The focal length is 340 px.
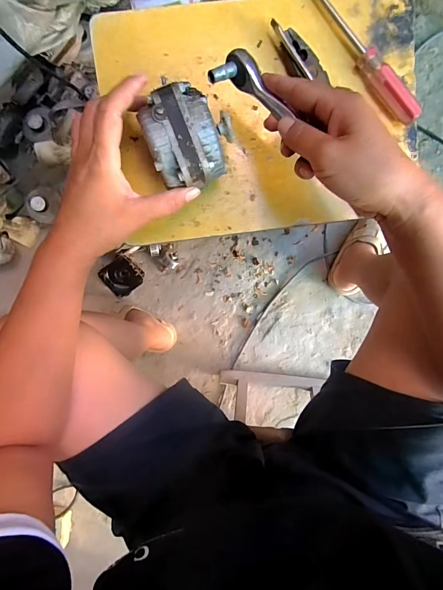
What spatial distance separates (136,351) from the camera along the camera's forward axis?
606mm

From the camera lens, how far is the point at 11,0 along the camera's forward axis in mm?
529

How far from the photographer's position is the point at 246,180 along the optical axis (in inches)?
14.38

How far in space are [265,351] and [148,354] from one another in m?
0.286

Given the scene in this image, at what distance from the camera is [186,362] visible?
0.832 metres

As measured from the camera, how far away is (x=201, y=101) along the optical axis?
0.282 meters

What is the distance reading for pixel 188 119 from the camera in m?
0.279

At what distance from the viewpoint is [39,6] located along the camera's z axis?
1.835ft

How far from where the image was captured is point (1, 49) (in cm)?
55.8

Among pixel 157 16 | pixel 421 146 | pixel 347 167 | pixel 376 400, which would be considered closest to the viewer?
pixel 347 167

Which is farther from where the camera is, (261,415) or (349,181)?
(261,415)

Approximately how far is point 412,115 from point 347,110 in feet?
0.506

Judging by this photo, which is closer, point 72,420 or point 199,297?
point 72,420

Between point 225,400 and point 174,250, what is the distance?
1.277ft

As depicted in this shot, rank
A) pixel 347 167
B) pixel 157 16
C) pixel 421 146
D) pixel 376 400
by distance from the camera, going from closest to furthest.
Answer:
1. pixel 347 167
2. pixel 157 16
3. pixel 376 400
4. pixel 421 146

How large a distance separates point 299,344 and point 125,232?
0.613 m

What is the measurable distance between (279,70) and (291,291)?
52.5 cm

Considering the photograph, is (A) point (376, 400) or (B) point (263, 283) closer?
(A) point (376, 400)

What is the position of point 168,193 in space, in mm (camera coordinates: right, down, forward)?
(-48, -92, 303)

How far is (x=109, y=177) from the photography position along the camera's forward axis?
0.922ft

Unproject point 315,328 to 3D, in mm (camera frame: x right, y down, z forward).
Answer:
(230, 83, 819)

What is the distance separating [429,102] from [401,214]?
0.724 meters

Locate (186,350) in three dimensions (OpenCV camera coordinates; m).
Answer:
(-0.087, 0.136, 0.827)
